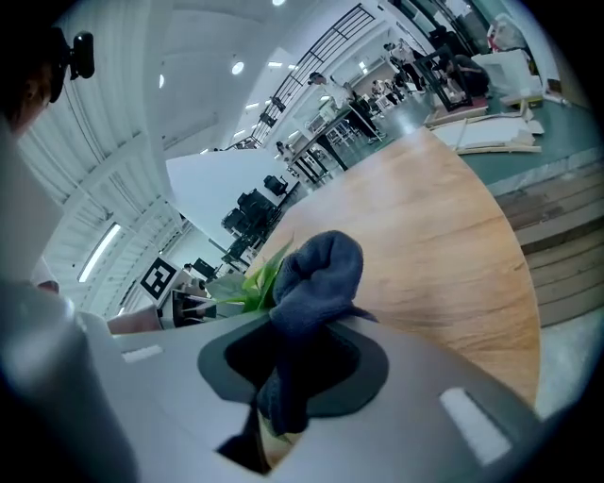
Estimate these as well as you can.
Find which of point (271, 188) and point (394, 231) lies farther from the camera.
point (271, 188)

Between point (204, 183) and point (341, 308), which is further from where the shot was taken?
point (204, 183)

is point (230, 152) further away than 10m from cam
No

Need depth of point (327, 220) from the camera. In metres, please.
0.51

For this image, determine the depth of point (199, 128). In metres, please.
5.07

